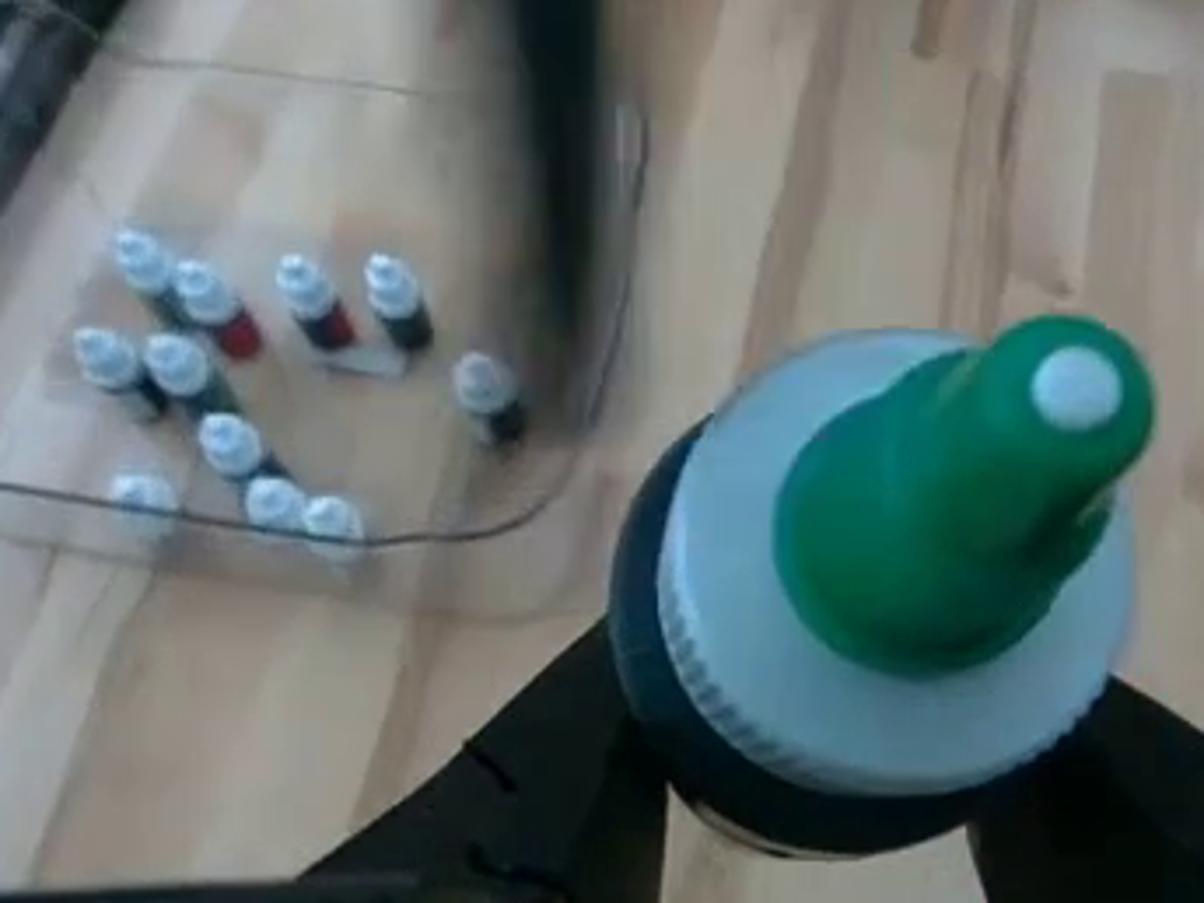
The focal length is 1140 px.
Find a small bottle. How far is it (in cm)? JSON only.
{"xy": [110, 365], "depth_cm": 39.6}
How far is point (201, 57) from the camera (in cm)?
50.7
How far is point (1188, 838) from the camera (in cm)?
6.5
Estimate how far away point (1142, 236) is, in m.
0.470
